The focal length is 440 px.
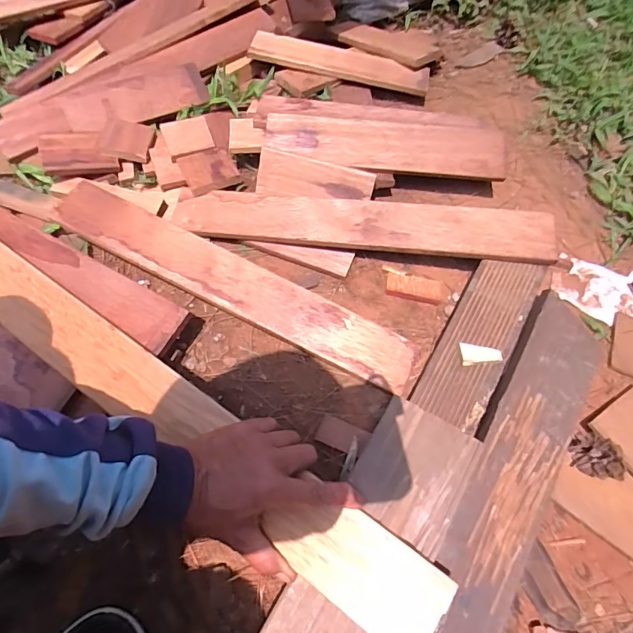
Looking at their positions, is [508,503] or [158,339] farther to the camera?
[158,339]

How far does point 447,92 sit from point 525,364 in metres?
0.504

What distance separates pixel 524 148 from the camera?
25.61 inches

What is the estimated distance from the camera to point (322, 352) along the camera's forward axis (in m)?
0.472

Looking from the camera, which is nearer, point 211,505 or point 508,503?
point 211,505

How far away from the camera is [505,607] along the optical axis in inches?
13.76

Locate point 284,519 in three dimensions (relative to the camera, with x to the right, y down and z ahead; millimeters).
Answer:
(-25, 160, 344)

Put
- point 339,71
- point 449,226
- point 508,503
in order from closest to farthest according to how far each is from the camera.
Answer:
point 508,503
point 449,226
point 339,71

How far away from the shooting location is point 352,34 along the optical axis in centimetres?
75.8

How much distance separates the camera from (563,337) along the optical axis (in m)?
0.441

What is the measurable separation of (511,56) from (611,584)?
79.1 cm

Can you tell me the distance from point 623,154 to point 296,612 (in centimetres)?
72.9

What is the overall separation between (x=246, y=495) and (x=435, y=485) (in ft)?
0.530

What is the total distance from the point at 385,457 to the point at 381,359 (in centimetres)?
11.7

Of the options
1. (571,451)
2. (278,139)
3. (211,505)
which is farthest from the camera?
(278,139)

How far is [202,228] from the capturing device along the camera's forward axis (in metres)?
0.527

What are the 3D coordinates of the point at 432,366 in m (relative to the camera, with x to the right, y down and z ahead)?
(0.118, 0.051, 0.445)

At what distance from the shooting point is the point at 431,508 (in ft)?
1.201

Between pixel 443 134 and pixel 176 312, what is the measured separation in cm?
40.3

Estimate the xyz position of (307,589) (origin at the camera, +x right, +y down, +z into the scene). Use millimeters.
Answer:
(-7, 214, 341)

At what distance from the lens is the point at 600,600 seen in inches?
15.46

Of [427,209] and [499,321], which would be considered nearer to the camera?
[499,321]

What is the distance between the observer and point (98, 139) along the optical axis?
57.9cm
